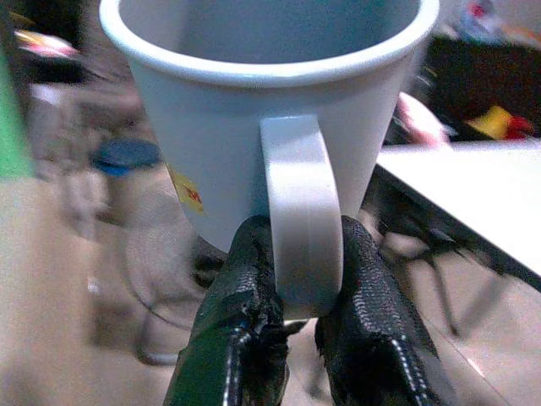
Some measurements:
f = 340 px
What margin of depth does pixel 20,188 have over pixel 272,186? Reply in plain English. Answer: Roughly 11.6 inches farther from the camera.
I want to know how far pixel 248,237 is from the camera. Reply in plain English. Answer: I'd estimate 3.2 inches.
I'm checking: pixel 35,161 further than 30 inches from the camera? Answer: nope
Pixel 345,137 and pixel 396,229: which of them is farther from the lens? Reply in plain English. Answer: I'd go with pixel 396,229.
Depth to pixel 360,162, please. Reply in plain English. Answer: Roughly 3.9 inches.
